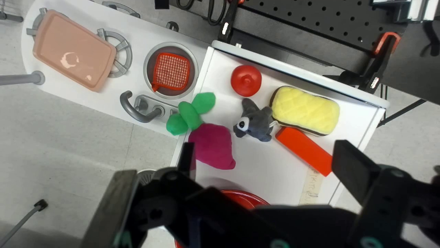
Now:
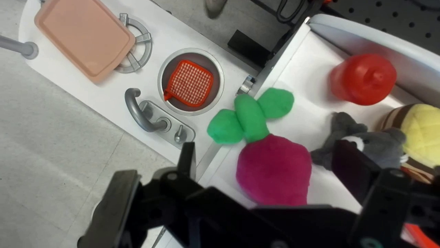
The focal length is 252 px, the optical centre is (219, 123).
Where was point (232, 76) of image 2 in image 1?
[203, 57]
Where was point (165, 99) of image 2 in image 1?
[154, 90]
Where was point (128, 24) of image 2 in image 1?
[106, 36]
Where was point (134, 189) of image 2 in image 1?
on the gripper
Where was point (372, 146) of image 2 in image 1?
[253, 121]
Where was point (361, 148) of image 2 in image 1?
[247, 124]
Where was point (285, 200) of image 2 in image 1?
[216, 160]
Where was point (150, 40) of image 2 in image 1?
[128, 46]
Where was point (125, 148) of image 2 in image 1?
[140, 131]
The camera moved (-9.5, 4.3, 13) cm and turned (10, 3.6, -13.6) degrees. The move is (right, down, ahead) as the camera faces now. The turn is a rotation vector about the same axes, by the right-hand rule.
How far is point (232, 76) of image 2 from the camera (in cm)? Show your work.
Match in image 1: (203, 57)
Lens distortion: small
Corrected for the turn = (203, 57) rotated by (-10, -3.6, 13.6) degrees = (198, 98)
Shift in x = 198 - 232 = -34 px
Pixels from centre = 198 - 219 = -21 px
Depth = (focal length * move right - pixels from centre * move ahead) / shift = (252 * (-9.5) - (-21) * 13) / (-34) = (-2394 - (-273)) / (-34) = -2121 / (-34) = 62.4 cm
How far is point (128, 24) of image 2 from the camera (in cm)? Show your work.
Match in image 1: (106, 36)
Lens distortion: small
Corrected for the turn = (106, 36) rotated by (-10, -3.6, 13.6) degrees = (111, 56)
Shift in y = 56 - 24 = 32 px
Pixels from centre = 56 - 123 = -67 px
Depth = (focal length * move down - pixels from centre * move ahead) / shift = (252 * 4.3 - (-67) * 13) / 32 = (1083.6 - (-871)) / 32 = 1954.6 / 32 = 61.1 cm
